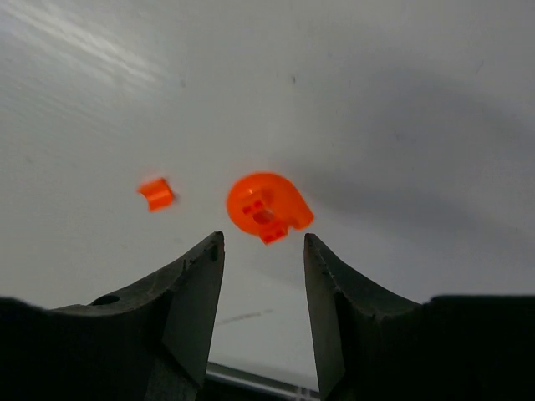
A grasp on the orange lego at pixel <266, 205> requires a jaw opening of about 4.5cm.
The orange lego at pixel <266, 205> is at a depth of 19.5cm.
